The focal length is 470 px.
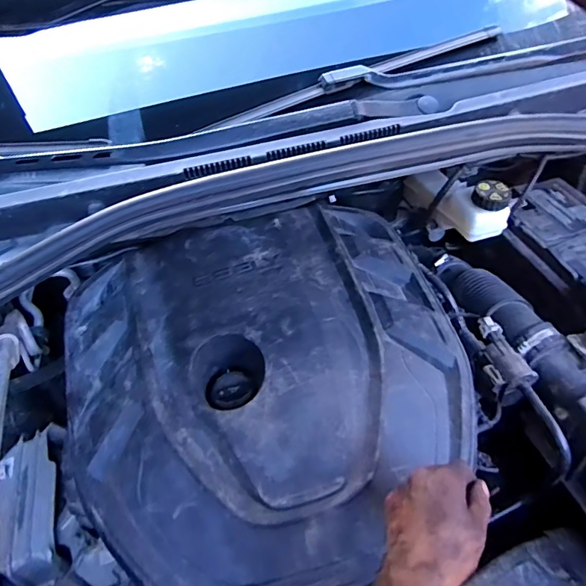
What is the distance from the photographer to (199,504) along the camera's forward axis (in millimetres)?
521

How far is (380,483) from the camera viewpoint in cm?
53.8

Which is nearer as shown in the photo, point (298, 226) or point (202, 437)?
point (202, 437)

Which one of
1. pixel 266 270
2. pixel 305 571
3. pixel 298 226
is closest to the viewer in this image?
pixel 305 571

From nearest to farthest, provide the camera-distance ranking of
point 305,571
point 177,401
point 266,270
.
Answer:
point 305,571 < point 177,401 < point 266,270

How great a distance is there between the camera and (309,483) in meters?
0.533

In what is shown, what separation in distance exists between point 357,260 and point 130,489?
1.339ft

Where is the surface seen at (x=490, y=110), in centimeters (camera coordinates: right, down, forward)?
(28.5, -26.6, 67.1)

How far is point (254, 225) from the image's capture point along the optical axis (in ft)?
2.338

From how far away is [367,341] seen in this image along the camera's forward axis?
622 millimetres

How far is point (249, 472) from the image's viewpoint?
0.532 meters

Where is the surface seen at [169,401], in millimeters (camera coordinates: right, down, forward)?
(-149, 126, 564)

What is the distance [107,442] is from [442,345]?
1.377 feet

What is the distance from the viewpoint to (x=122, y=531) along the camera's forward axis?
51.6cm

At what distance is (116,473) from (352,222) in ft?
1.548

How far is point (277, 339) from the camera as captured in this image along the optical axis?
1.963 feet

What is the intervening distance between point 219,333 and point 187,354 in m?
0.047

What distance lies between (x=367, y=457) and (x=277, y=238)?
31.3 cm

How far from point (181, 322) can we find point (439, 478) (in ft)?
1.121

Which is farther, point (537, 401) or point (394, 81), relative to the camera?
point (394, 81)

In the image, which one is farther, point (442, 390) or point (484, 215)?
point (484, 215)

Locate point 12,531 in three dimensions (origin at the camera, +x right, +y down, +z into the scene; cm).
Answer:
(-36.1, 30.0, 61.5)

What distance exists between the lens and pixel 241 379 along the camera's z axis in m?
0.623
